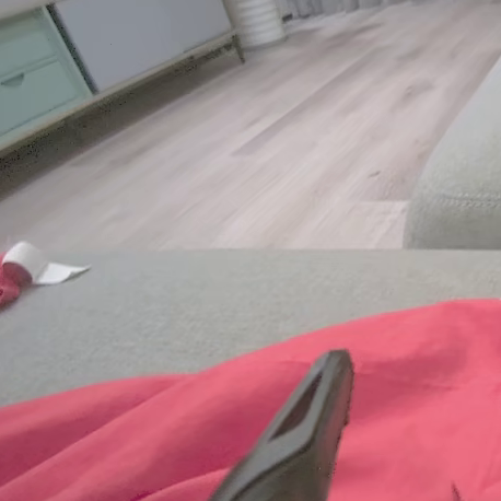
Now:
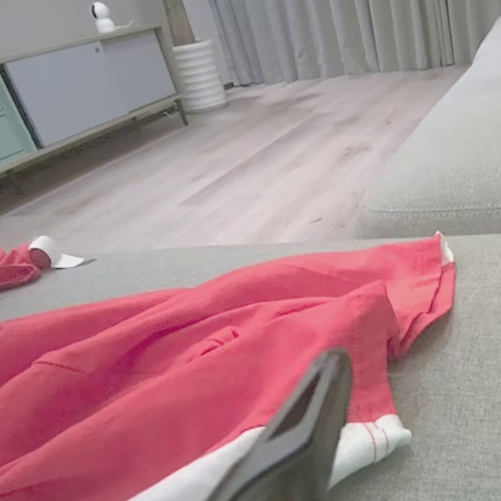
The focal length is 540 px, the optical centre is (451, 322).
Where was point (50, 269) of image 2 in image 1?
[31, 287]
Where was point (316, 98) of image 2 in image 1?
[377, 29]
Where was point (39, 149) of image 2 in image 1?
[94, 94]
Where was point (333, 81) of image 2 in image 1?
[395, 9]
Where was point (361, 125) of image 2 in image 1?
[424, 59]
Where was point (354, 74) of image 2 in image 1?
[418, 0]
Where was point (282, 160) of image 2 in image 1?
[340, 102]
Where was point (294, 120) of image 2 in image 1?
[353, 55]
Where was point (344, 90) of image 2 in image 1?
[406, 19]
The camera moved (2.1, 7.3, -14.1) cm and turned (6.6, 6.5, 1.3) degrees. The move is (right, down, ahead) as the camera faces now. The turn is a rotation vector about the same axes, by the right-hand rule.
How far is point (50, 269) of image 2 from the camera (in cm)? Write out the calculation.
In image 1: (31, 287)
Lens distortion: too large to triangulate
Depth: about 49.7 cm
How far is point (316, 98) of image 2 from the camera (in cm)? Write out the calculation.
In image 1: (377, 29)
Lens distortion: small
Without the rotation = (377, 29) rotated by (-6.6, -6.5, -1.3) degrees = (313, 102)
Parallax in y = 102 - 98 = 4 px, too small to triangulate
Depth: about 304.5 cm
